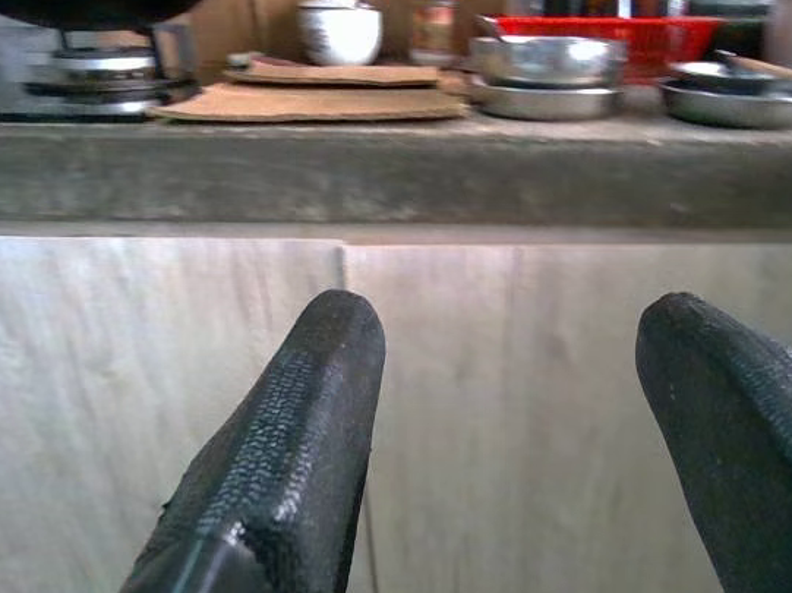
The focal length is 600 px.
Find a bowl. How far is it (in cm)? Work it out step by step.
Location: (520, 62)
Edge pixels: (473, 62), (624, 62)
Size in pixels = 624 − 473 = 151 px
Physical size ≈ 13.7 cm
Distance = focal length × physical size / size in pixels = 600 × 13.7 / 151 = 54.4 cm
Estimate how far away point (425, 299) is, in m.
0.527
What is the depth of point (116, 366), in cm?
57.2
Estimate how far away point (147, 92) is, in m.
0.667
